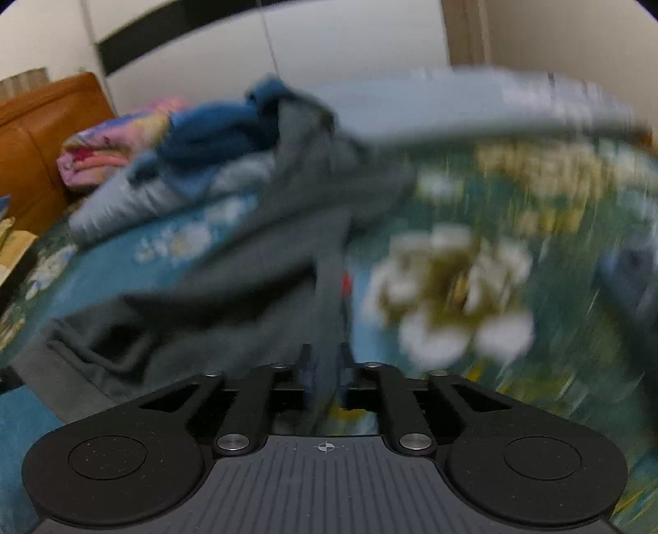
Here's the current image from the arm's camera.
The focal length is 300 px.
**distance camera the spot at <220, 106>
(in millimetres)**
~529 mm.

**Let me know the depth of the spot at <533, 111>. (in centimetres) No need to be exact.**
~47 cm.

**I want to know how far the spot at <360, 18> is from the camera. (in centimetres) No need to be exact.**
~127 cm.

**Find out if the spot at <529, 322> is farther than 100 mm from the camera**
Yes.

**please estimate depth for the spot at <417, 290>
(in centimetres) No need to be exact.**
~27 cm.

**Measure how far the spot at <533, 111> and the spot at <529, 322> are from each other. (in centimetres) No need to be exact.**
~55 cm.

